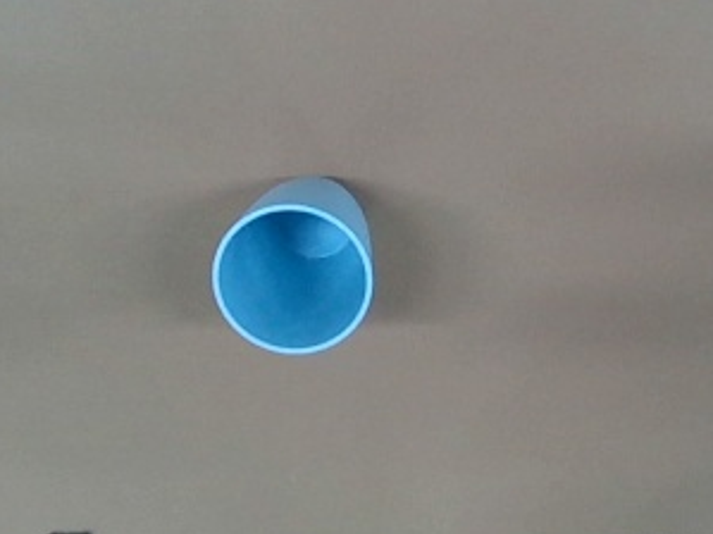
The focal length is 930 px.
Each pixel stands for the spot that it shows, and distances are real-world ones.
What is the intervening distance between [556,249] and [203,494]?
11.15 inches

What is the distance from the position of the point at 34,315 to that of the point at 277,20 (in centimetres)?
23.8

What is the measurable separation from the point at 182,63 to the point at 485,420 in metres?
0.290

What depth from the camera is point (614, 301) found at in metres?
0.565

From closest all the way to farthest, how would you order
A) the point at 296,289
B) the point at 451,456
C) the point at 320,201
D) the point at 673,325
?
the point at 320,201 < the point at 296,289 < the point at 673,325 < the point at 451,456

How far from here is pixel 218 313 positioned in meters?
0.581

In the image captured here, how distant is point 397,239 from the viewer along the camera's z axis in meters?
0.559

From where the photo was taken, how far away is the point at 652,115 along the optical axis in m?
0.524

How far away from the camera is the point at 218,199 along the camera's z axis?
55.6 cm

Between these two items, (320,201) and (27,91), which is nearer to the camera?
(320,201)

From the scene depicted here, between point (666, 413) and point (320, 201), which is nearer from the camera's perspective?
point (320, 201)

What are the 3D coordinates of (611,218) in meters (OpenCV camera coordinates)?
(0.154, -0.030, 0.546)

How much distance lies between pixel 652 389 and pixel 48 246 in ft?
1.265

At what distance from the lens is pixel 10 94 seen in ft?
1.777

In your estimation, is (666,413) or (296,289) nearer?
(296,289)

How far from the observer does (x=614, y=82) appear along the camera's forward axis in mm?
519

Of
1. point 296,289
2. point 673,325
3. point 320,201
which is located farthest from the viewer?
point 673,325

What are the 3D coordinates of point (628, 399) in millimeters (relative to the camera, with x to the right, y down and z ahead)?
(176, 85, 587)

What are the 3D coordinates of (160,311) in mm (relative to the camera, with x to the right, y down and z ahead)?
(-119, 27, 583)

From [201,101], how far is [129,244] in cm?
9.9

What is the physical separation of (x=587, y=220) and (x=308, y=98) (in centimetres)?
18.1

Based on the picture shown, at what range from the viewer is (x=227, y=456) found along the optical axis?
61.6cm

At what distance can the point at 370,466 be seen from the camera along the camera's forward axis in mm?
613
